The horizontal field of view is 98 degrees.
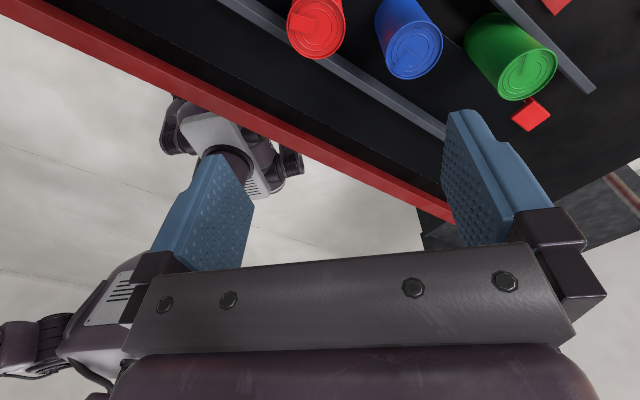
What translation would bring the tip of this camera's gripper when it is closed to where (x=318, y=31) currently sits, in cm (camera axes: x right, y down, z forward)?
(-0.8, -15.2, 14.9)

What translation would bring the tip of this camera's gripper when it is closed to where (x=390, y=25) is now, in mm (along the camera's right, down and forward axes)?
(67, -168, 165)

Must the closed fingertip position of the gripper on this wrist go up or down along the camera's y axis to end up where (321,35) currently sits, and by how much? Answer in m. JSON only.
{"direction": "up", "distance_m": 0.150}

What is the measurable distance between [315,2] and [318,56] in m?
0.048

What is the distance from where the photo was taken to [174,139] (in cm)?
107.5

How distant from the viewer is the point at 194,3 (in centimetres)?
34.6

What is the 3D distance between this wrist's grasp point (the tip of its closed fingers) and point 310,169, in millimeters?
1796

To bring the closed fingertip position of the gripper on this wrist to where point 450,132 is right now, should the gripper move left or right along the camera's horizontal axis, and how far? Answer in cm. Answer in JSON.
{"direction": "right", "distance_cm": 4.2}

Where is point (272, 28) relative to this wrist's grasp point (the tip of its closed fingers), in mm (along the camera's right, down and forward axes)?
(-63, -188, 203)

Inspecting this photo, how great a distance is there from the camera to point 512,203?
7.5 cm

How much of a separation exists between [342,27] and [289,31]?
5.3cm

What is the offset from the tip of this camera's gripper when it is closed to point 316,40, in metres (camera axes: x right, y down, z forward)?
(-0.010, -0.147, 0.155)

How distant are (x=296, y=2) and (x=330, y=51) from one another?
0.180 feet

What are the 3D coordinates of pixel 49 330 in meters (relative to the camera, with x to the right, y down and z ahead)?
(-0.593, 0.286, 0.616)

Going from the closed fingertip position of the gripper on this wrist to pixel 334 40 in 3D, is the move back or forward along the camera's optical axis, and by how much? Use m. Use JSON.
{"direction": "forward", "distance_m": 0.155}

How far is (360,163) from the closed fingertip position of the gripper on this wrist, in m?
0.425

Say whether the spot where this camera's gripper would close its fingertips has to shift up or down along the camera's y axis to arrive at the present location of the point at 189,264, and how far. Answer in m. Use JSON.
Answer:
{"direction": "down", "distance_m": 0.037}

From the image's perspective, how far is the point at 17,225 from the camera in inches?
95.81

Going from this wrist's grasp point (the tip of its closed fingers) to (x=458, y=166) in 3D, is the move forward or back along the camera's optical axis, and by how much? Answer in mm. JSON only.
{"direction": "back", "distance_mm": 28}

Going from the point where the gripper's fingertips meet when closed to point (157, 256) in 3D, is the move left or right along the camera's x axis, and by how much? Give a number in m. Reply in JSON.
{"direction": "left", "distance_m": 0.059}
